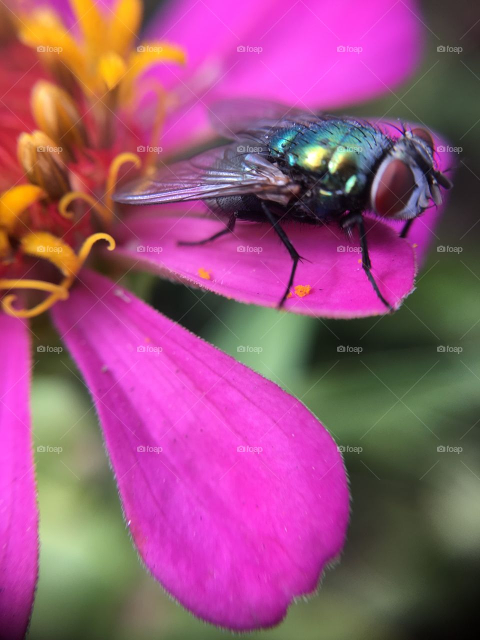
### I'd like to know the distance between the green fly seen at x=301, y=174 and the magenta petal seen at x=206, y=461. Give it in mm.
9 mm

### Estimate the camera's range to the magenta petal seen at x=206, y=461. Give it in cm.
2.6 cm

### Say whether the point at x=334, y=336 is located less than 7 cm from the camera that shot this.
yes

